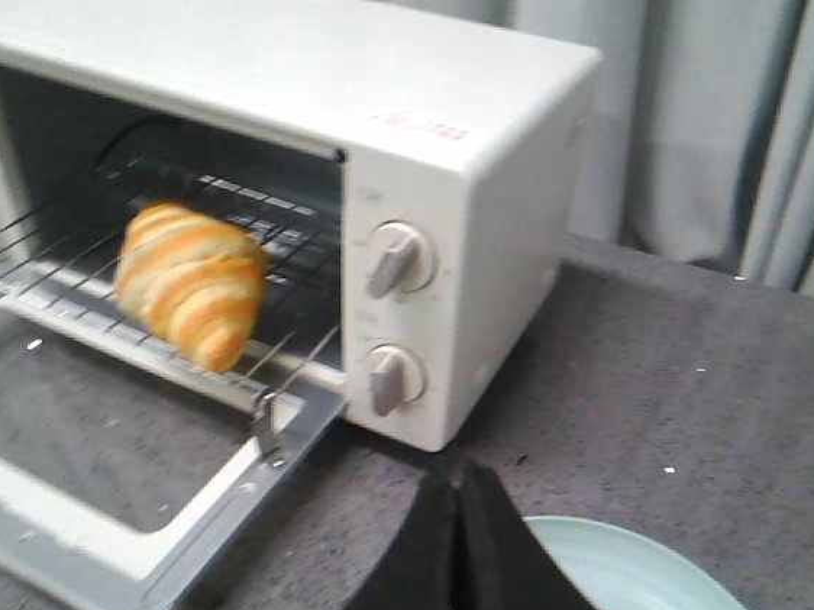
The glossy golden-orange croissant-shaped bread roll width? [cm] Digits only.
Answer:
8.2
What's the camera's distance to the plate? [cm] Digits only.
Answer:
36.0
